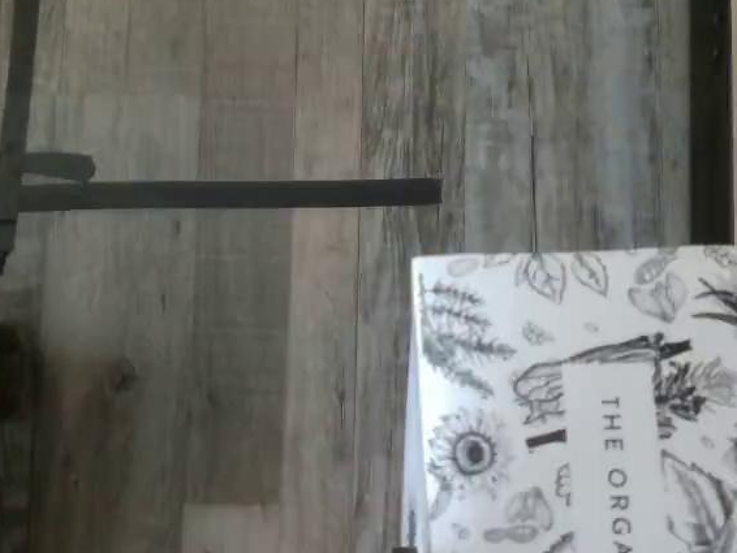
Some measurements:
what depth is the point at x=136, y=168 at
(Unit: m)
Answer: Roughly 0.549 m from the viewpoint.
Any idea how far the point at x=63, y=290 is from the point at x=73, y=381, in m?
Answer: Somewhere around 0.062 m.
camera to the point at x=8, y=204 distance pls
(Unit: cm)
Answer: Roughly 55.0 cm.
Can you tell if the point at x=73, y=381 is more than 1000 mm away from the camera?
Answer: No
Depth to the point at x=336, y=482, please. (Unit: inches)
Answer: Estimated at 20.4 in.
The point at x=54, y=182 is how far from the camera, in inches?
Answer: It's 21.7 in away.
